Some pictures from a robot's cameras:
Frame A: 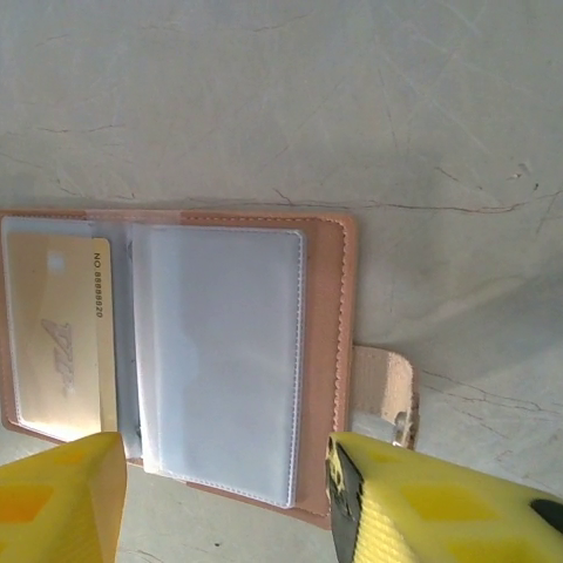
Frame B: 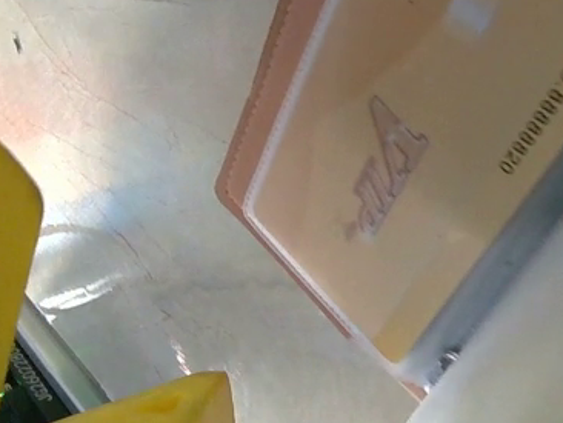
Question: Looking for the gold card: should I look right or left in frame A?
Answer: Left.

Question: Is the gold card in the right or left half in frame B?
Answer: Right.

